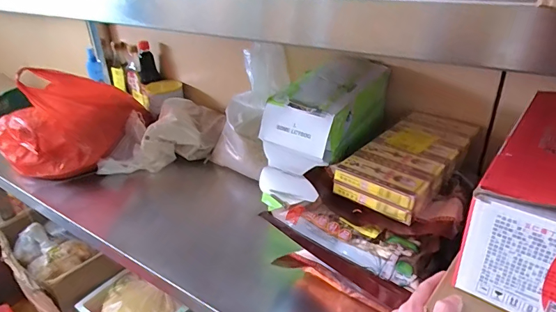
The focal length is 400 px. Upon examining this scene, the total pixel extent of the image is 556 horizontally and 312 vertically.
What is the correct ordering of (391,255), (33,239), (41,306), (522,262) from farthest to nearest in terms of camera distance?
(33,239)
(41,306)
(391,255)
(522,262)

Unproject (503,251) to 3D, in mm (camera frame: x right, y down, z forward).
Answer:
(198, 84, 352)

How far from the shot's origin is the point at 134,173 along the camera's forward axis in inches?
38.05

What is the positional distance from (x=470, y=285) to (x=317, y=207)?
26.6cm

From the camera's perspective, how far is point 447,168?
0.597 m

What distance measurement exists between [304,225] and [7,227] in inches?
38.77

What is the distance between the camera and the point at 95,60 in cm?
113.3

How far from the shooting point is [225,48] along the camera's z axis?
110.9 cm

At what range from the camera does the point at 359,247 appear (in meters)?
0.543

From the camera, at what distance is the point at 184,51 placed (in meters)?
1.112

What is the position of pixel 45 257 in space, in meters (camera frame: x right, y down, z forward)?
(-0.614, 0.268, 1.050)

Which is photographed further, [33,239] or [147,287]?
[33,239]

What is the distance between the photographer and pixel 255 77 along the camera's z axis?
2.711ft

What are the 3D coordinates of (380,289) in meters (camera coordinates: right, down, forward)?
(0.124, 0.162, 0.484)

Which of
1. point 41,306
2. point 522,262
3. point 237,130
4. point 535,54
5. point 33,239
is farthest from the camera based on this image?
point 33,239

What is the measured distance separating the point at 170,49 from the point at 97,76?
235mm

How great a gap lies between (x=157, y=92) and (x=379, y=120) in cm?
67.4

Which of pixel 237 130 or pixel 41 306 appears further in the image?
pixel 41 306

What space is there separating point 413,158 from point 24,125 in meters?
0.778

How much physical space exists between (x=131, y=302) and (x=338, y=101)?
0.682 meters

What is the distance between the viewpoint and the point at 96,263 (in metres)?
1.008

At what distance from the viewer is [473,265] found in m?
0.379

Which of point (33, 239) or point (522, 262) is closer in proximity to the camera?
point (522, 262)
